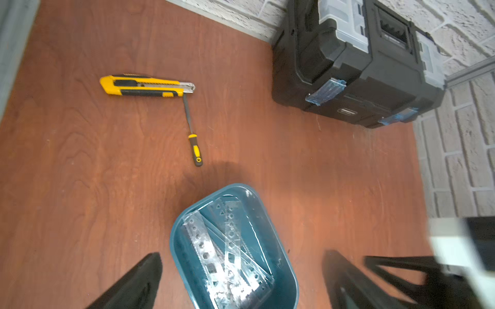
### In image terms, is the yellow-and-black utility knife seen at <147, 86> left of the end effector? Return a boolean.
true

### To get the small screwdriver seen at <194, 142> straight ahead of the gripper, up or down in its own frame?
down

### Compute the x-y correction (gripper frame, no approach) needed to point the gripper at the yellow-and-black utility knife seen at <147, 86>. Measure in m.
0.180 to the left, 0.055 up

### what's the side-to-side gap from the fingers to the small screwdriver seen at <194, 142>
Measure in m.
0.099 to the left

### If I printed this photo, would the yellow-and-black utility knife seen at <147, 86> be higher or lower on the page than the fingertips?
higher

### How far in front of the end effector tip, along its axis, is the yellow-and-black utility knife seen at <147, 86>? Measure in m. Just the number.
0.287

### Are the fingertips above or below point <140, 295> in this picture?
above

